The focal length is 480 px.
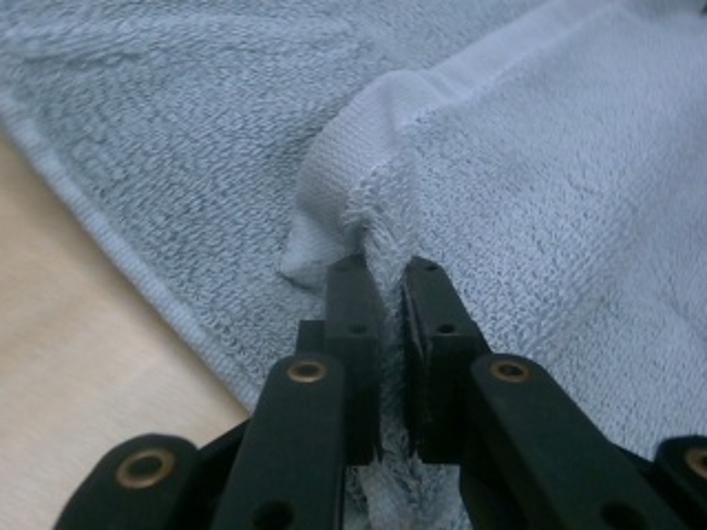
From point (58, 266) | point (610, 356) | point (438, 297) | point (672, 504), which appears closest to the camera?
point (672, 504)

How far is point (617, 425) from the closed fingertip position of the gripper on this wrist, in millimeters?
66

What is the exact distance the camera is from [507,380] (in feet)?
0.220

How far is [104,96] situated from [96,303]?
50 millimetres

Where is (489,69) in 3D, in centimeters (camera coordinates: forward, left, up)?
(18.9, -5.3, 7.6)

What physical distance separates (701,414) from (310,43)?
16.2cm

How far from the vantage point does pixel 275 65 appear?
14.9 cm

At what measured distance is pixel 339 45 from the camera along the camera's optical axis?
168 mm

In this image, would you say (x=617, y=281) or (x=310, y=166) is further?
(x=617, y=281)

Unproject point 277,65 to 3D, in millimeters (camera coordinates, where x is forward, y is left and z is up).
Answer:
(149, 24, 63)

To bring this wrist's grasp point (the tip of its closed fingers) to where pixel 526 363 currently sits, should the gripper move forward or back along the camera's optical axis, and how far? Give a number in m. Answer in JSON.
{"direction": "back", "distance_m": 0.042}

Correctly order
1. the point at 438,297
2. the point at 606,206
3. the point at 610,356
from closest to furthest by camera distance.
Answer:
1. the point at 438,297
2. the point at 610,356
3. the point at 606,206

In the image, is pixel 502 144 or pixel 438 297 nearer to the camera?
pixel 438 297

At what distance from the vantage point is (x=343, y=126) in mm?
116

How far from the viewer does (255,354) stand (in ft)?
0.303

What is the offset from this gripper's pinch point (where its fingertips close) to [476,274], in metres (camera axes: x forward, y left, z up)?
(0.009, -0.025, 0.005)

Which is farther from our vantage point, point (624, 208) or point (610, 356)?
point (624, 208)

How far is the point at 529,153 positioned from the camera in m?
0.169

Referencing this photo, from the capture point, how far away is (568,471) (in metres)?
0.052

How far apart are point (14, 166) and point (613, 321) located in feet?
0.516

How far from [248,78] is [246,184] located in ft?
0.139

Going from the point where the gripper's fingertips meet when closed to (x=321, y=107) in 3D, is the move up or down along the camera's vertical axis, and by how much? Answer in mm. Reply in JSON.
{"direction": "up", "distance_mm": 57}

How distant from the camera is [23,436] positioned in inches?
3.56

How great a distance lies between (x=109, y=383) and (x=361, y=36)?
0.143m

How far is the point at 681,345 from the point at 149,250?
0.500 feet

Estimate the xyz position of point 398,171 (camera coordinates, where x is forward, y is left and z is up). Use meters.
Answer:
(0.108, -0.010, 0.021)

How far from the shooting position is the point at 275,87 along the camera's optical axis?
0.468 feet
